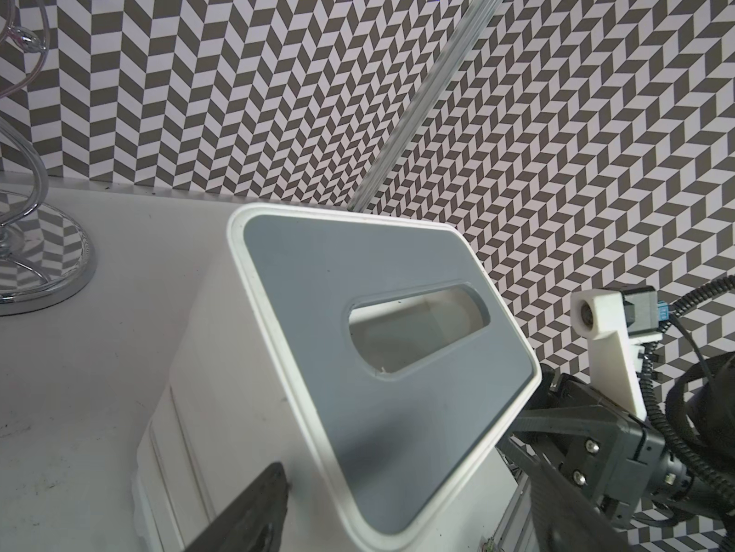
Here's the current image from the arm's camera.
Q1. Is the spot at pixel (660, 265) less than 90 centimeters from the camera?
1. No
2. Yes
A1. 2. Yes

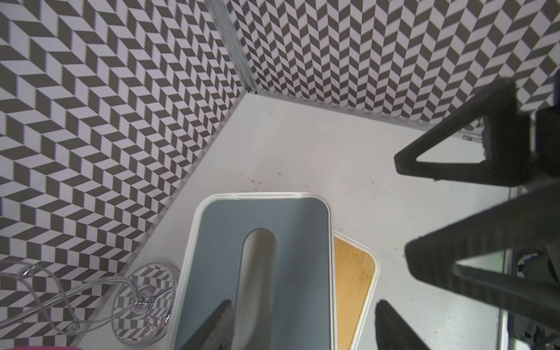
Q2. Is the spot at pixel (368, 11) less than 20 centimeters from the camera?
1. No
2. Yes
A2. 1. No

